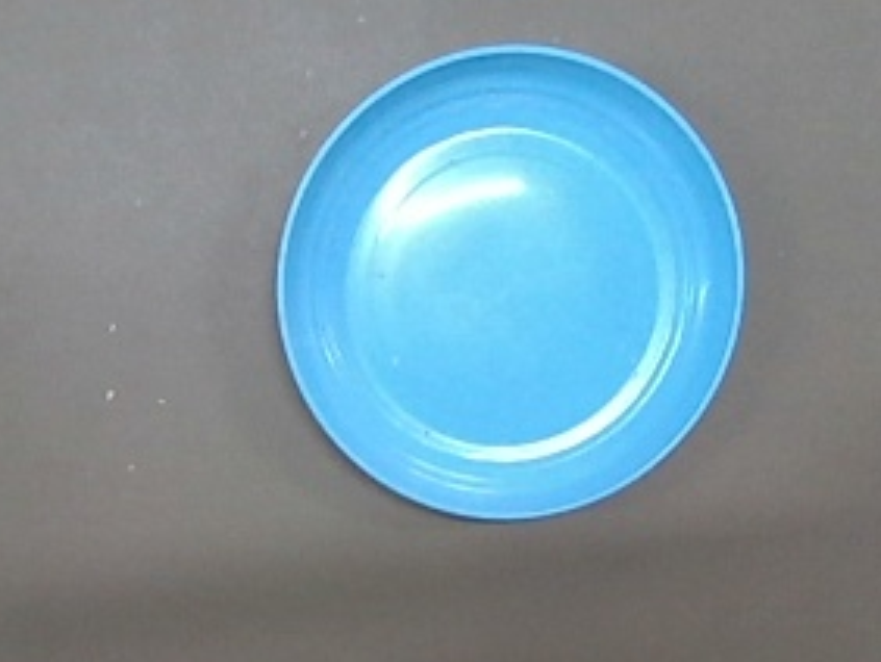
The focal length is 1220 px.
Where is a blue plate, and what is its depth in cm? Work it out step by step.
Location: (510, 254)
Endpoints: (510, 48), (510, 516)
Span in the image = 516 - 48 = 468 px
Physical span ~ 19.8 cm
Distance = focal length * physical span / span in the image = 1220 * 19.8 / 468 = 51.6 cm
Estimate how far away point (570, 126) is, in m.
0.512
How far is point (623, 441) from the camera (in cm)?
53.4
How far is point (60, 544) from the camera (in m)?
0.552
